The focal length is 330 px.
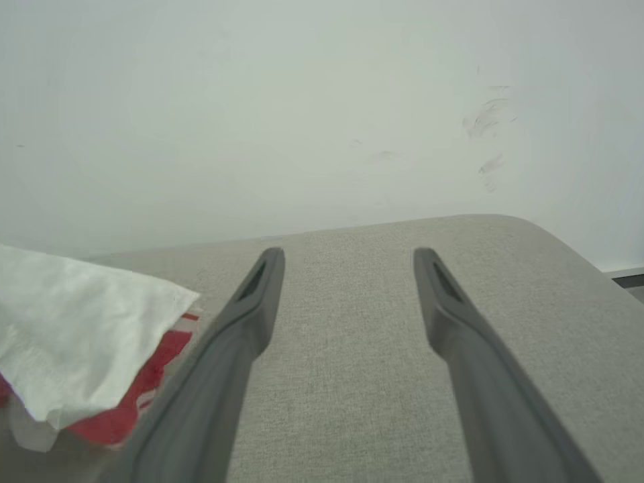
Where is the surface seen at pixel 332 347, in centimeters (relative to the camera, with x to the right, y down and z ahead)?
(1.0, 9.3, 28.9)

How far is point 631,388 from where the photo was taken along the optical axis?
22.7 cm

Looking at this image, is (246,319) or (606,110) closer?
(246,319)

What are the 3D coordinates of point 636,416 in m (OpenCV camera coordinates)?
(0.223, 0.126, 0.208)

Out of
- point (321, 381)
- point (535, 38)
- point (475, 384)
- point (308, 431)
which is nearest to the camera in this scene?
point (475, 384)

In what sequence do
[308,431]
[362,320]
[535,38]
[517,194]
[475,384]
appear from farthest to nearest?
[517,194] → [535,38] → [362,320] → [308,431] → [475,384]

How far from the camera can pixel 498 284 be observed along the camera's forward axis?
34.3 cm

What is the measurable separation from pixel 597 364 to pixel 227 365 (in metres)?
0.312

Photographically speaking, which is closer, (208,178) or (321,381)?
(321,381)

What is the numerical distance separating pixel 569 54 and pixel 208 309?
2.289 ft

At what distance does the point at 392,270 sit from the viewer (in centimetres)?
37.8

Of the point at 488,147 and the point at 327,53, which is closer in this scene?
the point at 327,53

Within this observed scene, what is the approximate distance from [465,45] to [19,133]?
784mm

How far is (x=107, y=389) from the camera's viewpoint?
178mm

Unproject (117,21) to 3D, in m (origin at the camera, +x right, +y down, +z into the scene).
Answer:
(-0.317, -0.341, 0.508)

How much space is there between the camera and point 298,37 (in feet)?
1.702

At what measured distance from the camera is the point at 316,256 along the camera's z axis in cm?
42.5

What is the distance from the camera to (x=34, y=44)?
52.2 centimetres

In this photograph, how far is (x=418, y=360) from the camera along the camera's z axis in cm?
26.9

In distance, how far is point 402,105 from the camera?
22.30 inches

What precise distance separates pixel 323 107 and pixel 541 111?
15.89 inches

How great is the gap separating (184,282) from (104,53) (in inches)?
16.27

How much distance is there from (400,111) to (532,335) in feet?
1.424
